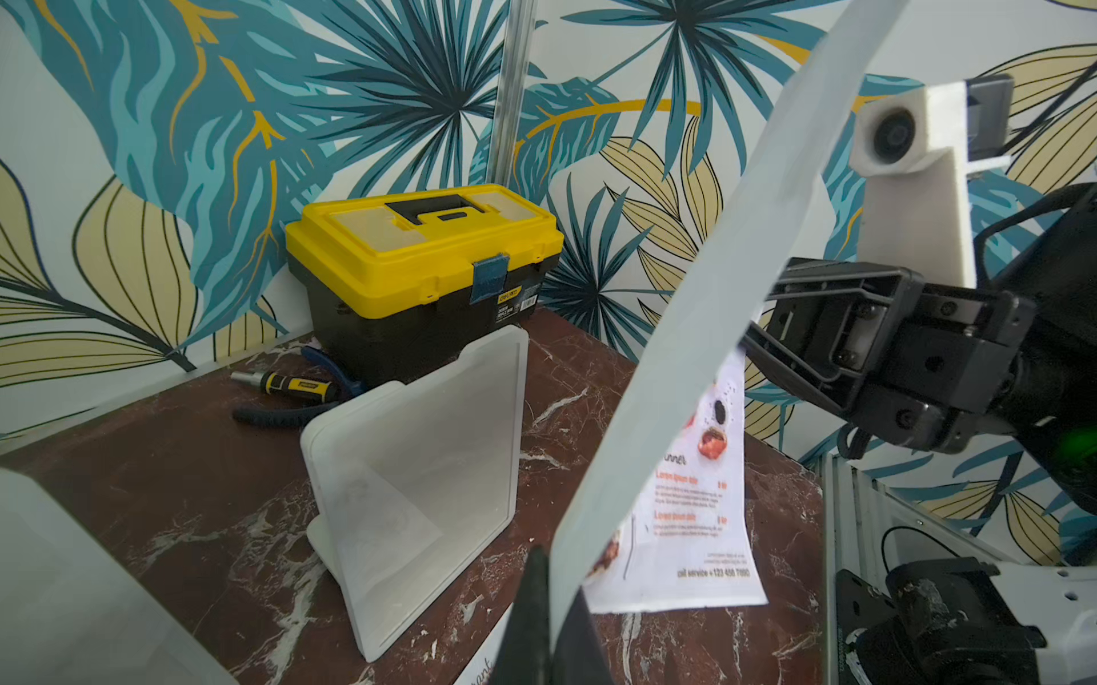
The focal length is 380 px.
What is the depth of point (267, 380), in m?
0.444
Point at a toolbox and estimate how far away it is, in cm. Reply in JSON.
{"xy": [420, 269], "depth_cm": 42.8}
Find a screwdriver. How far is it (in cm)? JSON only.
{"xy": [276, 383], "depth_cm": 44.4}
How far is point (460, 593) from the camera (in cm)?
35.3
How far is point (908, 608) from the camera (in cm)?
32.8
